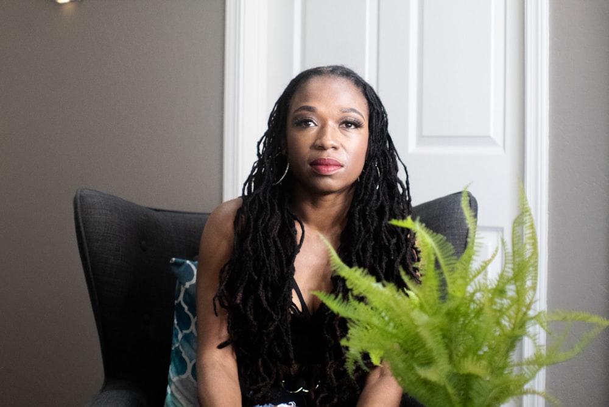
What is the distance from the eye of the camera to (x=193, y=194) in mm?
2418

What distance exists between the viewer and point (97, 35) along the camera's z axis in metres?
2.55

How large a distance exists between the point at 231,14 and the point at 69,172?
35.1 inches

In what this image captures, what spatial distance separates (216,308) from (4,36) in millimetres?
1866

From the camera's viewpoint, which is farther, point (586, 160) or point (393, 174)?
point (586, 160)

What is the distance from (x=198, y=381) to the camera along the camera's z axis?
4.51ft

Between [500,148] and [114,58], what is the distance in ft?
4.85

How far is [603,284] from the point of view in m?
1.90

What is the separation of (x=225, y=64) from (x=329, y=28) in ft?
1.29

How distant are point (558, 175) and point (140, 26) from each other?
5.21 feet

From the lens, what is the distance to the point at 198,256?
5.30 ft

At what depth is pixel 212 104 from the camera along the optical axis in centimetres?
240

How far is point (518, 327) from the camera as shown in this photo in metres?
0.67

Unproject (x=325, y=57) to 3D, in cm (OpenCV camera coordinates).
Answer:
(7, -52, 235)

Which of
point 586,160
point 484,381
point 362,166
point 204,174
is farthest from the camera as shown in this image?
point 204,174

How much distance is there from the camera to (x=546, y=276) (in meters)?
1.97

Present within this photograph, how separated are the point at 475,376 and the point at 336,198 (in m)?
0.86

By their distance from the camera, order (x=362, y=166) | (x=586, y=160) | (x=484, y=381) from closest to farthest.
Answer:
(x=484, y=381)
(x=362, y=166)
(x=586, y=160)

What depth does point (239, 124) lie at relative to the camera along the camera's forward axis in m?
2.34

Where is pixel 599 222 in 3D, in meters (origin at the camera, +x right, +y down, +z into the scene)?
(0.85, 0.05, 1.91)

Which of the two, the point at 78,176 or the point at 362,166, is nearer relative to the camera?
the point at 362,166

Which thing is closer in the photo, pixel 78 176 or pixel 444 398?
pixel 444 398

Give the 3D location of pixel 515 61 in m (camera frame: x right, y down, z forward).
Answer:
(0.66, -0.44, 2.05)
